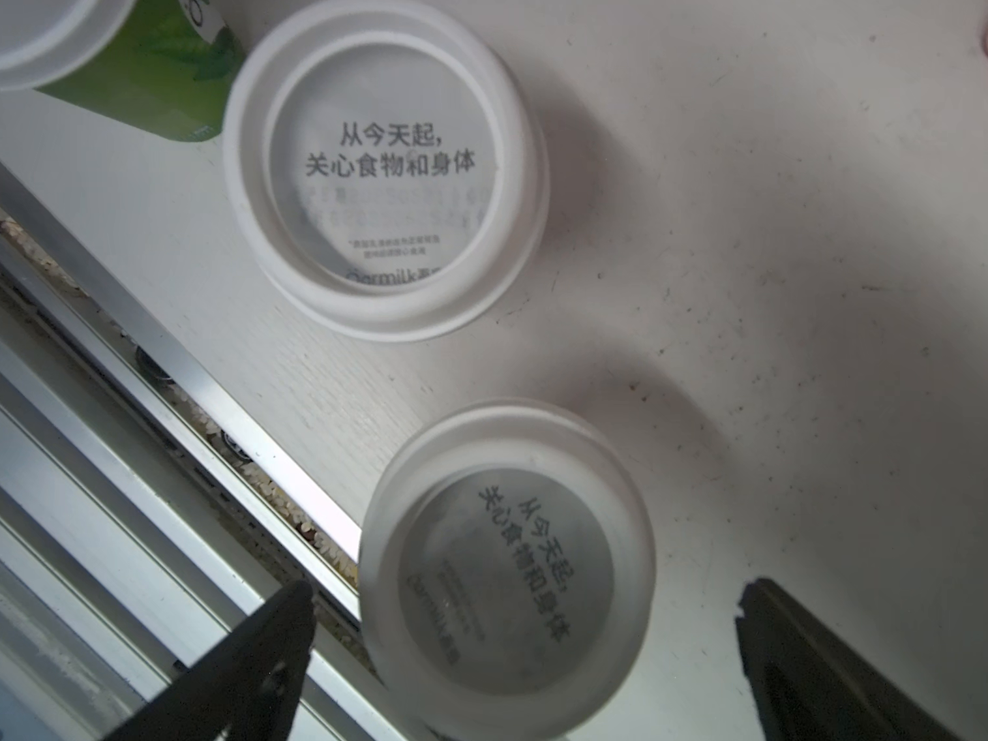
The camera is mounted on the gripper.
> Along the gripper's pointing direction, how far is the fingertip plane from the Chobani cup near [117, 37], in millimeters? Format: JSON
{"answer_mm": 67}
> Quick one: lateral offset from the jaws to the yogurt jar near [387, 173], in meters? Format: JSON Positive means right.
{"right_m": -0.033}
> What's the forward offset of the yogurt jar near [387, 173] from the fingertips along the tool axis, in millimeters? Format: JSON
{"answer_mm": 45}
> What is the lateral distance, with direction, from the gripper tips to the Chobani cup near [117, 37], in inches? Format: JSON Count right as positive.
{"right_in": -4.0}
